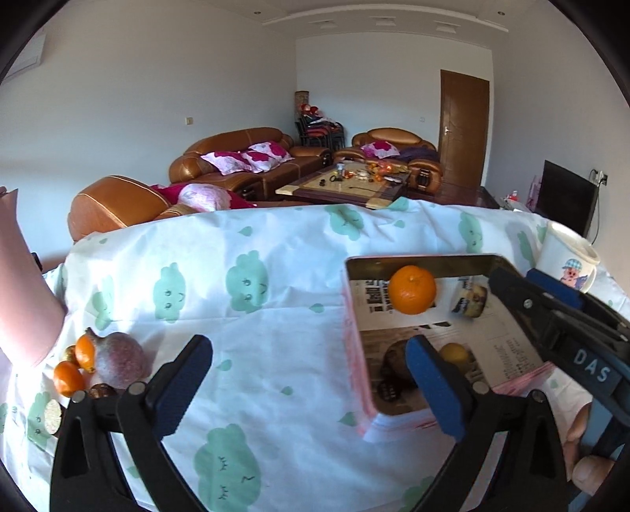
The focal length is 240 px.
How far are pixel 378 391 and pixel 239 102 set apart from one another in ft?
11.81

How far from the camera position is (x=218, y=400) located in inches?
5.93

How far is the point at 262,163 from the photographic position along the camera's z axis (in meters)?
2.39

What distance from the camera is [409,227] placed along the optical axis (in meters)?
0.25

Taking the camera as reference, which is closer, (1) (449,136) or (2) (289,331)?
(2) (289,331)

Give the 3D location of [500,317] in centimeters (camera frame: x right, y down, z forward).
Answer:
(21.0, 5.2, 19.6)

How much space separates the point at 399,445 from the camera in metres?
0.12

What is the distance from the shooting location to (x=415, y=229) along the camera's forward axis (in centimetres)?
25.4

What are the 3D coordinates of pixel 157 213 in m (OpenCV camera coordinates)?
(-0.681, -0.255, 0.920)

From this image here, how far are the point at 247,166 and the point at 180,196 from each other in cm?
121.7

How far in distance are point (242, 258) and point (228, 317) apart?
62 mm

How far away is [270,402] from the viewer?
152 millimetres

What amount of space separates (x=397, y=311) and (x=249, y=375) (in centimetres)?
14.6

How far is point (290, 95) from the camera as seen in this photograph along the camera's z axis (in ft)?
11.65

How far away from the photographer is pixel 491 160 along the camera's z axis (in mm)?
2914

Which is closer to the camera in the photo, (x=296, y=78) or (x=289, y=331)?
(x=289, y=331)

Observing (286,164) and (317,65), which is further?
(317,65)
